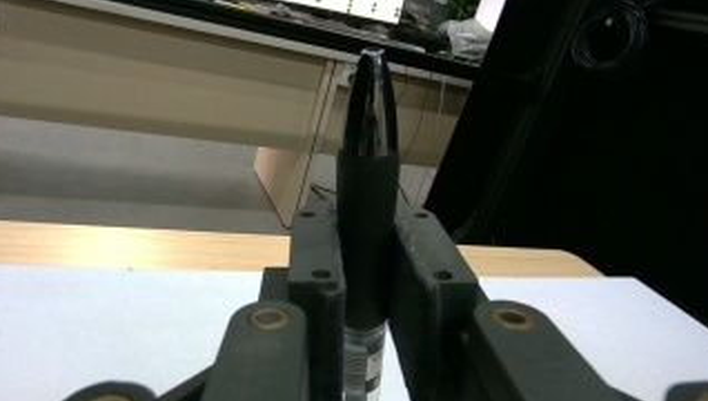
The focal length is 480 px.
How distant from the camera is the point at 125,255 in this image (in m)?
0.415

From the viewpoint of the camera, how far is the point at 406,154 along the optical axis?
204.3 cm

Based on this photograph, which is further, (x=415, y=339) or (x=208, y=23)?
(x=208, y=23)

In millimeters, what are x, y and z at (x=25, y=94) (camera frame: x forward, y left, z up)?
(1385, 994, 321)

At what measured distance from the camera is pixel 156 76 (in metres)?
1.512

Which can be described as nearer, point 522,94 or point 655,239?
point 655,239

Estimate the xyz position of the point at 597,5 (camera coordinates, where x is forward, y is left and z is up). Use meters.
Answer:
(1.391, -0.673, 0.540)

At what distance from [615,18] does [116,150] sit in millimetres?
2008

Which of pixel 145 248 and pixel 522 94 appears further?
pixel 522 94

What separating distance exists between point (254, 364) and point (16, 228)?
0.448 meters

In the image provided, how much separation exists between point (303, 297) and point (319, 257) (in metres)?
0.010

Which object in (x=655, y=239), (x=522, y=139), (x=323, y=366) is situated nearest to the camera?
(x=323, y=366)

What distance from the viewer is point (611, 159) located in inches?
53.69

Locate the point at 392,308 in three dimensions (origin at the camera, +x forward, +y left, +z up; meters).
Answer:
(0.099, -0.008, -0.022)

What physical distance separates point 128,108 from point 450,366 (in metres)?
1.665

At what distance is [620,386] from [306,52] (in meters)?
1.466

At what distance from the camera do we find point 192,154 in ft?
7.858

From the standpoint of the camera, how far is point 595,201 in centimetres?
138.8

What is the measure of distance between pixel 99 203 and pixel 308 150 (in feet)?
2.662

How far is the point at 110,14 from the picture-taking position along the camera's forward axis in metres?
1.366

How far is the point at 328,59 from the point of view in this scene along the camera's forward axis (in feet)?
5.614

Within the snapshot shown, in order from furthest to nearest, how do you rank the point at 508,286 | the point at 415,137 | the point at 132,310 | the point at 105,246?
1. the point at 415,137
2. the point at 508,286
3. the point at 105,246
4. the point at 132,310

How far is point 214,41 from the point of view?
1525mm
